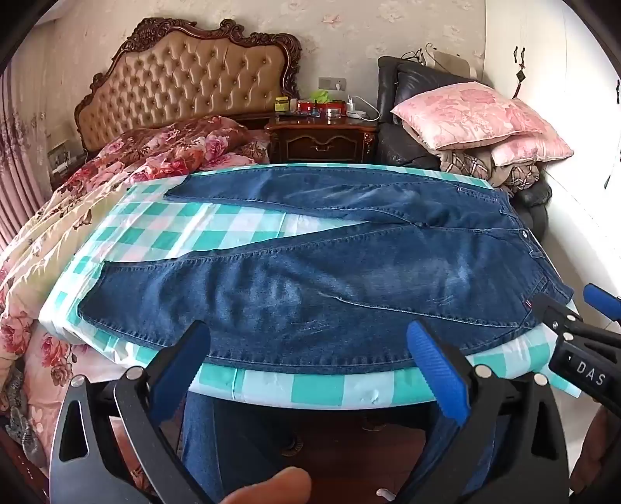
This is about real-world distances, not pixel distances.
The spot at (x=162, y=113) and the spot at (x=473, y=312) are 2.013m apart.
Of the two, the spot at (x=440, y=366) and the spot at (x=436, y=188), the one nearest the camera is the spot at (x=440, y=366).
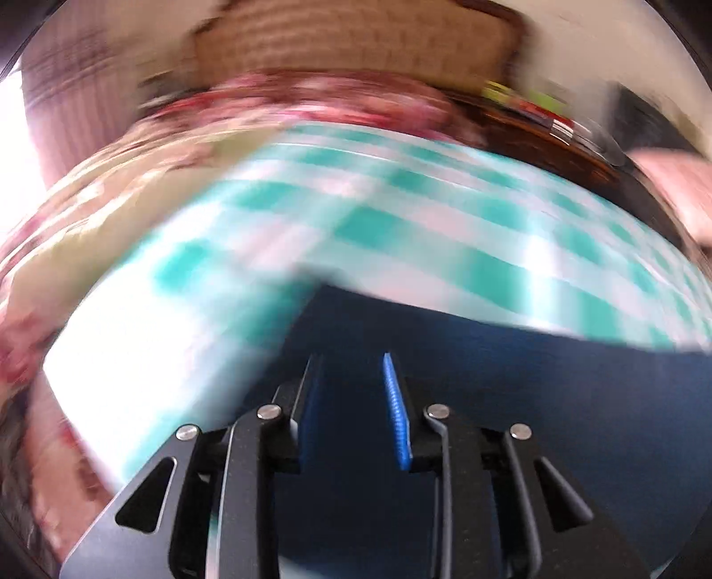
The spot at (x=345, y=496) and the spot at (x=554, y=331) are 0.179m apart.
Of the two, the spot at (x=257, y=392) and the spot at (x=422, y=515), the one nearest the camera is the spot at (x=422, y=515).
